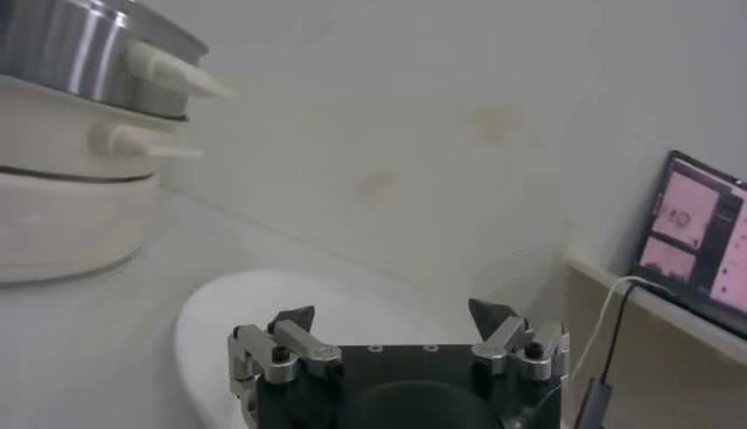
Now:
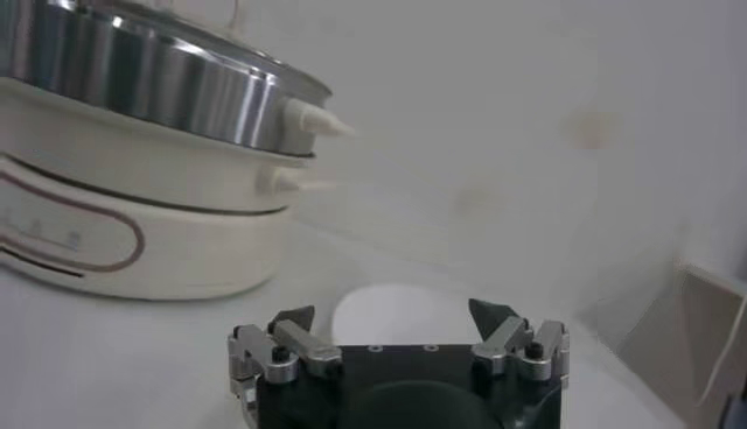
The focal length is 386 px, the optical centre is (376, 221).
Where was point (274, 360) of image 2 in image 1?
on the gripper
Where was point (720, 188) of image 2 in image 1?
[600, 188]
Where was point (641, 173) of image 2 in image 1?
[536, 170]
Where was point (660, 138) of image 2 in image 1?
[554, 138]
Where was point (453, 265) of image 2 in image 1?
[356, 252]
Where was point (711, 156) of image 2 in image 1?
[594, 159]
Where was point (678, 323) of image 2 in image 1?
[560, 311]
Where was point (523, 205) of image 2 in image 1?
[428, 195]
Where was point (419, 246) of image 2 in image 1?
[322, 232]
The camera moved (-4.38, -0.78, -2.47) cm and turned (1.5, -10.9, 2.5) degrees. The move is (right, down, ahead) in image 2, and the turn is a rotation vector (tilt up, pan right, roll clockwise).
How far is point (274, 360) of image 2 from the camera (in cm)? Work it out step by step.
In image 1: it moves with the camera, so can't triangulate
Depth ≈ 14.6 cm
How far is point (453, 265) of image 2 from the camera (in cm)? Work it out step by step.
In image 1: (356, 252)
Lens distortion: small
Without the rotation = (356, 252) rotated by (-1.5, 10.9, -2.5) degrees = (431, 262)
Parallax in x = 431 − 453 = -22 px
Pixels from centre = 431 − 376 = 55 px
Depth = (focal length × move right − pixels from centre × move ahead) ÷ parallax = (386 × (-4.38) − 55 × (-2.47)) ÷ (-22) = (-1690.68 − (-135.85)) ÷ (-22) = -1554.83 ÷ (-22) = 70.7 cm
